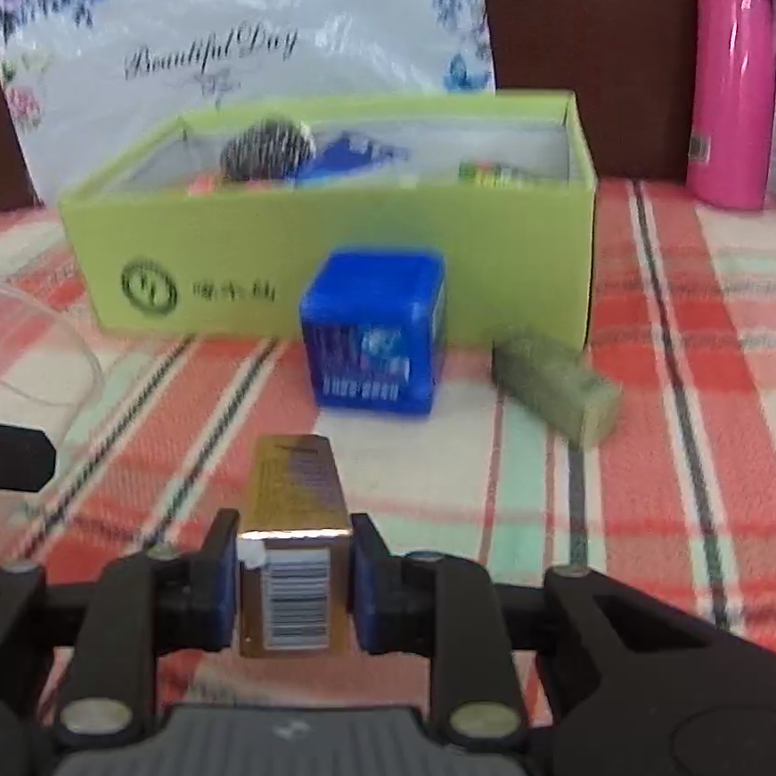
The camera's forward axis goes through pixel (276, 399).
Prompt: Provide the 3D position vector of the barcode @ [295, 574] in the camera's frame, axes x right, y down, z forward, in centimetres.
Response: 0.1, 3.9, 11.8

